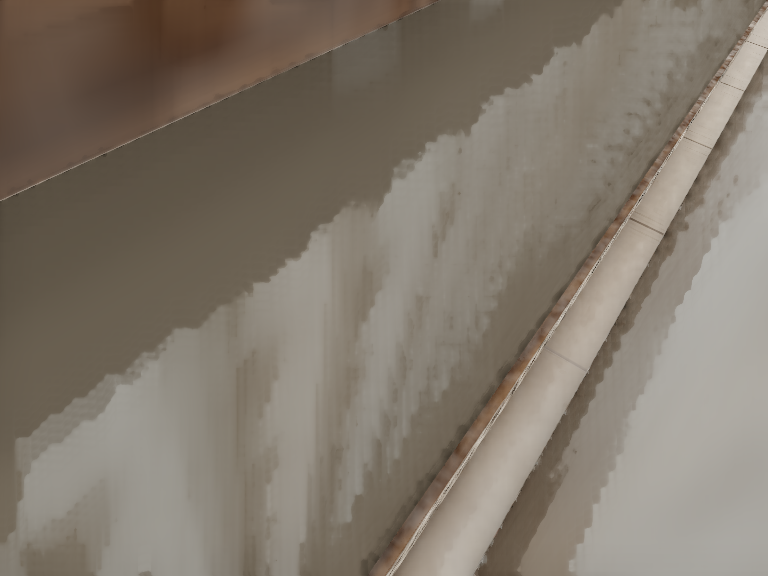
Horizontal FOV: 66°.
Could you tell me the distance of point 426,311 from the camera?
0.329m

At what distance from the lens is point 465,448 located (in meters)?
0.940

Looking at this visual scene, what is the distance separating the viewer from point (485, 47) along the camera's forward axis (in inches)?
8.19

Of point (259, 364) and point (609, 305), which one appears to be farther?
point (609, 305)

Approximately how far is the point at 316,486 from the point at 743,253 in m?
0.244

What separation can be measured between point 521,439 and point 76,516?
1044mm

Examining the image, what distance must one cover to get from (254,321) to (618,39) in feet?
1.125

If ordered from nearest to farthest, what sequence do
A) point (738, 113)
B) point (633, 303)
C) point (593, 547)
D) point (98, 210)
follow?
point (98, 210), point (593, 547), point (633, 303), point (738, 113)

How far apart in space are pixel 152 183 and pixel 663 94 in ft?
2.978

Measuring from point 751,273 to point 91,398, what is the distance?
240 mm

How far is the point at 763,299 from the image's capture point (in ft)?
0.645

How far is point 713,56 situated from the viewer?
1446 millimetres

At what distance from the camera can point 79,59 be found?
63 millimetres

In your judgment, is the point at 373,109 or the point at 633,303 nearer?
the point at 373,109

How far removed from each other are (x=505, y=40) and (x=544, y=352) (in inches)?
43.61

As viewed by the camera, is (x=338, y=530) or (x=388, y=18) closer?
(x=388, y=18)

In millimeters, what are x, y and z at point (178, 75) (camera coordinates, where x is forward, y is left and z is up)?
(75, 26, 27)

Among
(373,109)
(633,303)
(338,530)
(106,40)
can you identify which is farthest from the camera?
(633,303)

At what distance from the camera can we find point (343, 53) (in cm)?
13.8

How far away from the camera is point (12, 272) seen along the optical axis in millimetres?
93

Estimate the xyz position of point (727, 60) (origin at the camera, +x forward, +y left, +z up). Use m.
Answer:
(2.251, -1.302, 0.862)

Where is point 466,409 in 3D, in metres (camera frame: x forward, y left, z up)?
(0.774, -0.108, -0.158)

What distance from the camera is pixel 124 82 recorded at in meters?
0.069
